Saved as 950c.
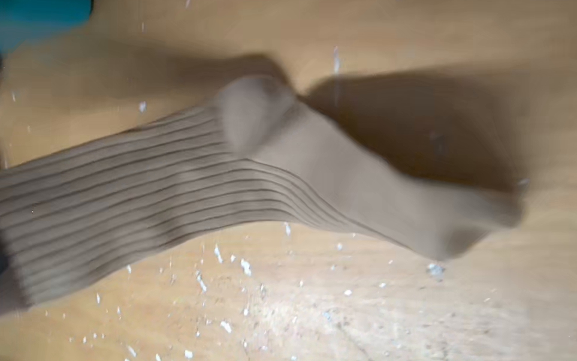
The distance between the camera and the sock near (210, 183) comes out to 23.1 centimetres.
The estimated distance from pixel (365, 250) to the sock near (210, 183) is 9.7 centimetres.
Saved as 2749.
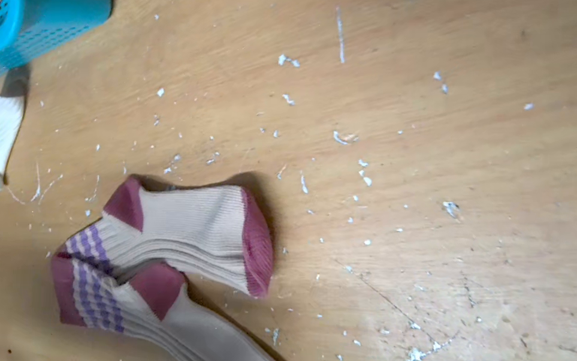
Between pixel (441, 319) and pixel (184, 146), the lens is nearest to pixel (441, 319).
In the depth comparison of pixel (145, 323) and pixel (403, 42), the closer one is pixel (403, 42).
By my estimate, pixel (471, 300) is 23.7 centimetres from the camera.
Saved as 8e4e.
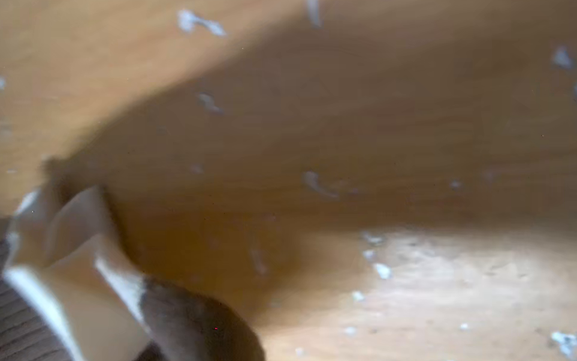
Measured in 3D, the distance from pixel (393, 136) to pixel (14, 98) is 16.7 centimetres.
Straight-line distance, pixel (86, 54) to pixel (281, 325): 12.1 centimetres.
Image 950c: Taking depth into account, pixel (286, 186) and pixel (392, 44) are 9.0 centimetres apart.
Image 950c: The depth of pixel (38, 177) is 17.8 centimetres.
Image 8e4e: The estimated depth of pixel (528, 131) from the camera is 10.0 centimetres.
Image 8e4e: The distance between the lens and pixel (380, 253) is 12.4 centimetres.
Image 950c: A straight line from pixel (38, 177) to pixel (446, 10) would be 21.3 centimetres long.
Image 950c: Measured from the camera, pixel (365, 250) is 24.2 centimetres away.
